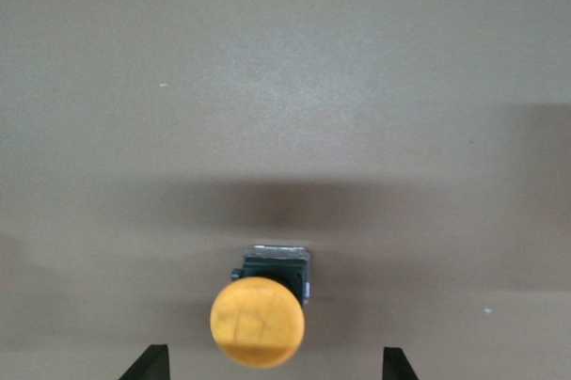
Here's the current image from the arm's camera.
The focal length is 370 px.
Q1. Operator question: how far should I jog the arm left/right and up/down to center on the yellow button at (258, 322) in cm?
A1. 0.7 cm to the left and 2.3 cm up in the gripper's own frame.

